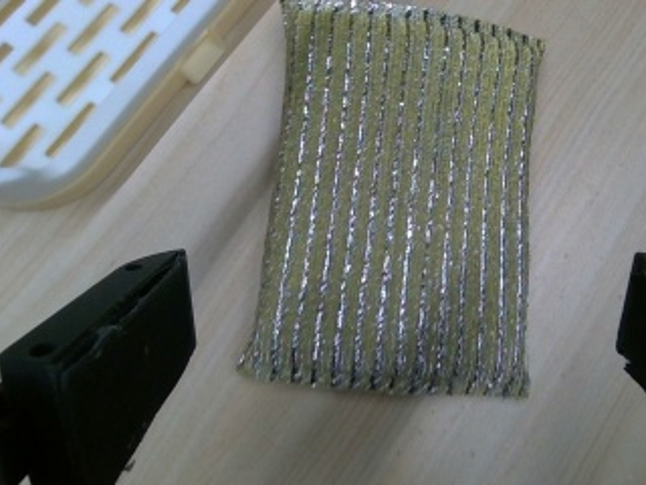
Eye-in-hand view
Is a white slotted tray visible? Reply YES or NO. -> YES.
From pixel column 118, row 19, how far is pixel column 9, row 332 in mm? -> 112
Any idea how far pixel column 200, row 415 is from pixel column 439, row 461 in mm? -> 80
